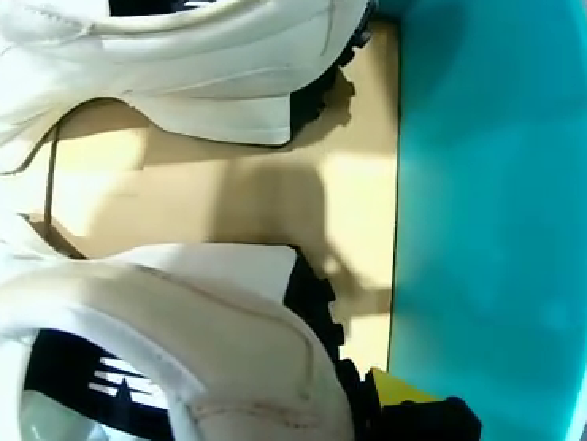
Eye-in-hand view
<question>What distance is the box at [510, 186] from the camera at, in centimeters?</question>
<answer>It's about 9.4 cm away.</answer>
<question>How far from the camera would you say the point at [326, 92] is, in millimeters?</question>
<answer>I'd say 184 mm.</answer>
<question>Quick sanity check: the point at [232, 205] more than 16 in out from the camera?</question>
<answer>no</answer>
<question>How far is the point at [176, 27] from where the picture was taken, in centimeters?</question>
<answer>The point at [176, 27] sits about 8.5 cm away.</answer>
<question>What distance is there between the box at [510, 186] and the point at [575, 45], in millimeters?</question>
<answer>Close to 53 mm.</answer>
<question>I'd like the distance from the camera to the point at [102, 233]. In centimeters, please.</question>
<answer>Close to 16.9 cm.</answer>
